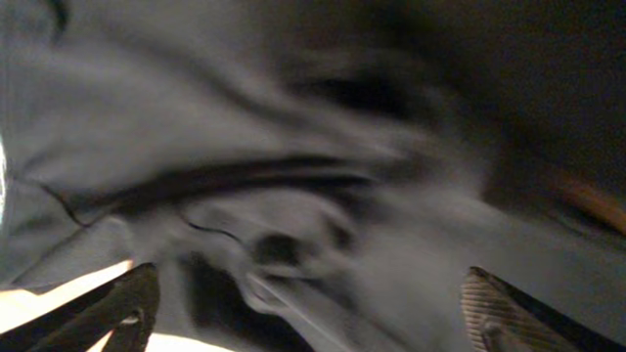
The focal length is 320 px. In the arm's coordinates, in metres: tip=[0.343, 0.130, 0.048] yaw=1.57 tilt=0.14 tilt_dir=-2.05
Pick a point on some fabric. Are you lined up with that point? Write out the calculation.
Fabric: at (300, 150)
Where the gripper would land: (326, 204)
Gap right in the picture ≈ -0.012 m
Gap up in the picture ≈ 0.026 m
Picture right, in the arm's axes = (cos(yaw), sin(yaw)) = (cos(1.57), sin(1.57)) = (0.001, 1.000)
Picture up, in the arm's axes = (-sin(yaw), cos(yaw)) = (-1.000, 0.001)
Move = gap right · picture right + gap up · picture up = -0.012 · (0.001, 1.000) + 0.026 · (-1.000, 0.001) = (-0.026, -0.012) m
New position = tip + move = (0.343, 0.130) + (-0.026, -0.012) = (0.317, 0.118) m
Length of the move = √((-0.026)² + (-0.012)²) = 0.029 m
Lined up (within 0.02 m)? 0.029 ≥ 0.02, so no
